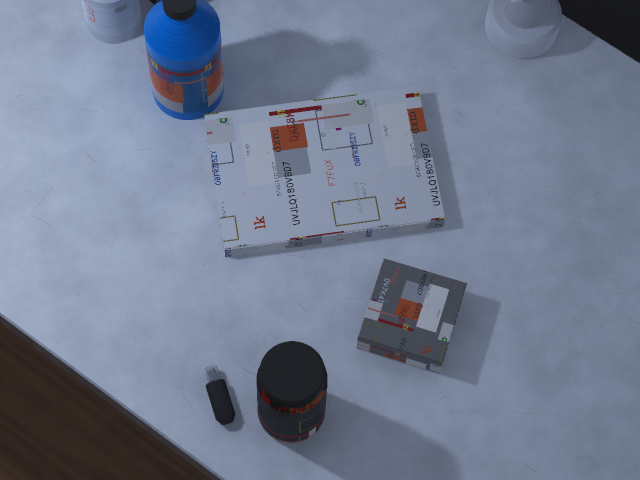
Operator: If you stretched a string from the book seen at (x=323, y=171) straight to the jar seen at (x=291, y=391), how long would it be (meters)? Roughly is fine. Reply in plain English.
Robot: That's roughly 0.3 meters.
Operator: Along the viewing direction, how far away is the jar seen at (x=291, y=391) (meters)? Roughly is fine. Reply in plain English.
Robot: The jar seen at (x=291, y=391) sits about 1.4 meters away.
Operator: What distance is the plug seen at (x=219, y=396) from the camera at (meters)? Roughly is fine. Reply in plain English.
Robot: Estimated at 1.5 meters.
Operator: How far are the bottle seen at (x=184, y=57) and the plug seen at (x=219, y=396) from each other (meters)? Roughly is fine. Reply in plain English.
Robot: Somewhere around 0.3 meters.
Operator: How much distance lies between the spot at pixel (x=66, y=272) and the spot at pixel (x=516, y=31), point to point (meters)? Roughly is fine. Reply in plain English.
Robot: Approximately 0.5 meters.
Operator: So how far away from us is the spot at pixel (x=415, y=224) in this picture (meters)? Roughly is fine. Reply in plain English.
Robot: Its depth is about 1.6 meters.
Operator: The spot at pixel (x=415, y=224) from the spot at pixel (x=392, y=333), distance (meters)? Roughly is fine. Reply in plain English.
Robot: I get 0.1 meters.
